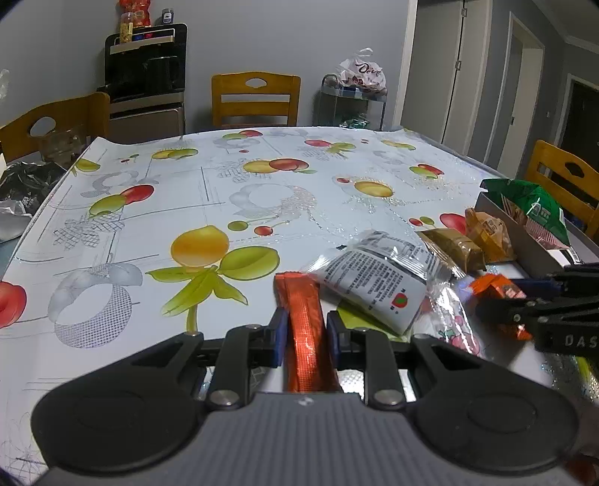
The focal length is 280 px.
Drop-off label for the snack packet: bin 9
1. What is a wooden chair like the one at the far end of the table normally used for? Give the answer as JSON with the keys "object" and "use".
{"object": "wooden chair", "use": "sitting on"}
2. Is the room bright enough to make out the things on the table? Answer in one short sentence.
Yes, the table is lit well enough to see the things on it clearly.
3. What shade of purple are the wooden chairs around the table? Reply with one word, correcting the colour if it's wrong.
Yellow-brown
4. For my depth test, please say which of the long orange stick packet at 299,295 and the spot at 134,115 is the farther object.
The spot at 134,115.
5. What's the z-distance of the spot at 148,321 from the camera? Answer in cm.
16.3 cm.
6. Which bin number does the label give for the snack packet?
Bin 9
